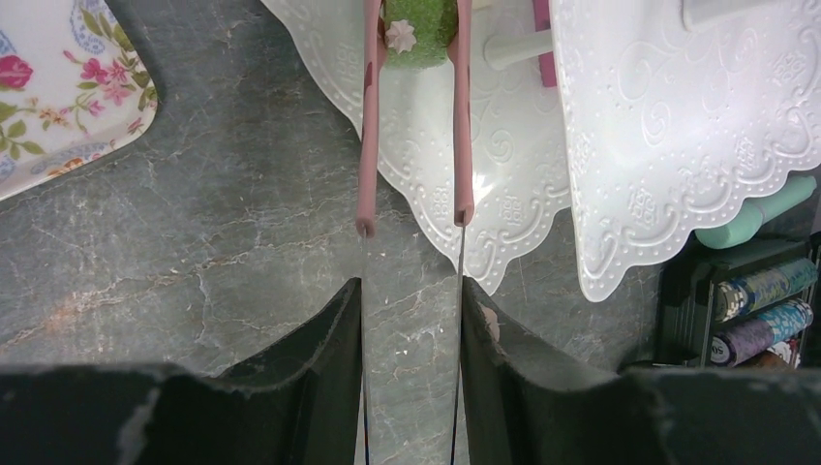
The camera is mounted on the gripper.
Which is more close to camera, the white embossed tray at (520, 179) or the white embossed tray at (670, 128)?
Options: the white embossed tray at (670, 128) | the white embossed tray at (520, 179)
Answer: the white embossed tray at (670, 128)
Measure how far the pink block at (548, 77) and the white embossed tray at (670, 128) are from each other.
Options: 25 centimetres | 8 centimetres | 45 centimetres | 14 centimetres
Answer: 14 centimetres
